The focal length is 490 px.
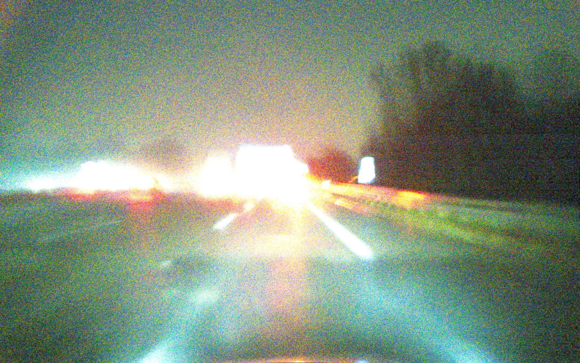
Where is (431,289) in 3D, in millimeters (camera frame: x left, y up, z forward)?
(-1914, -1474, 6826)

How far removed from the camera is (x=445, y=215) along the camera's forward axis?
17.6m

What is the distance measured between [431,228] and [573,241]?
21.9ft

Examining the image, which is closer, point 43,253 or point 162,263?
point 162,263

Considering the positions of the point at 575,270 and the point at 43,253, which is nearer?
the point at 575,270

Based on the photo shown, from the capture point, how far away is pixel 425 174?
2894 centimetres

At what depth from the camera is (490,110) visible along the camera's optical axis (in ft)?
75.6

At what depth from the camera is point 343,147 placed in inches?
1548

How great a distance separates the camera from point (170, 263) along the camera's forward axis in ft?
29.1

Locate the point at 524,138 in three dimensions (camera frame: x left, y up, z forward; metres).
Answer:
(-9.57, 1.60, 20.32)

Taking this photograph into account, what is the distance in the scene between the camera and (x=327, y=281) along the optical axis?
24.6ft

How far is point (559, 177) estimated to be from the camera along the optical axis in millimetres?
19978

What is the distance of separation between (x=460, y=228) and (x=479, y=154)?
11.7 meters

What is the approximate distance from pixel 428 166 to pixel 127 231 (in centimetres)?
2014

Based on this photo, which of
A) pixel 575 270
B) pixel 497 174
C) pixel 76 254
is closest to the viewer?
pixel 575 270

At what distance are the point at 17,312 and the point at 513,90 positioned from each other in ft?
64.9

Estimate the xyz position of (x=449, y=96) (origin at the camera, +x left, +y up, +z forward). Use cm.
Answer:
(-799, 401, 2524)

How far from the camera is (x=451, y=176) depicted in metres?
26.2

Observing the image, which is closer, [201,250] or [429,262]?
[429,262]

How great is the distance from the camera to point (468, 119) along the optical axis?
24019 mm

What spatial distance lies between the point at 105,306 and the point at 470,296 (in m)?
4.73

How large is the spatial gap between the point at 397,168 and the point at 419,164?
30.0 ft

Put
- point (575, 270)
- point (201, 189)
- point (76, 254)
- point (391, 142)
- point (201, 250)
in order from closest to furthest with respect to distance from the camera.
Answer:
point (575, 270) → point (76, 254) → point (201, 250) → point (391, 142) → point (201, 189)
